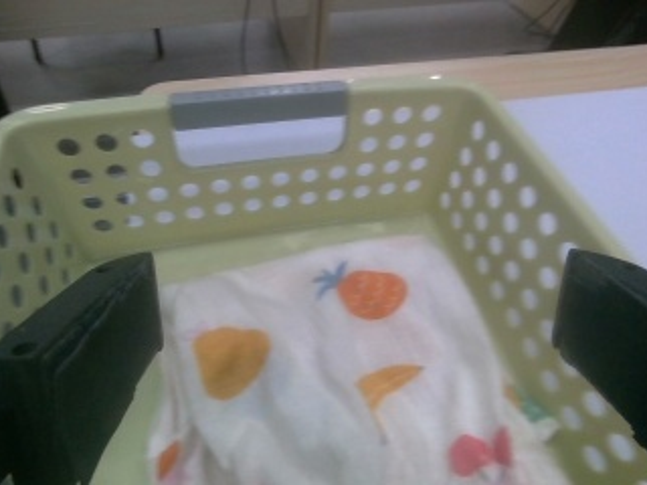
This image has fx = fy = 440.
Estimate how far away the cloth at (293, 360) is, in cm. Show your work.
Physical span ≈ 13.2 cm
Endpoints: (162, 360), (498, 360)
Apparent span = 498 − 162 = 336 px
Distance from the camera = focal length × physical span ÷ apparent span = 440 × 13.2 ÷ 336 = 17.3 cm
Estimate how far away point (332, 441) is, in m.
0.15
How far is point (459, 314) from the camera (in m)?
0.19
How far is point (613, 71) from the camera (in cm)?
43.4
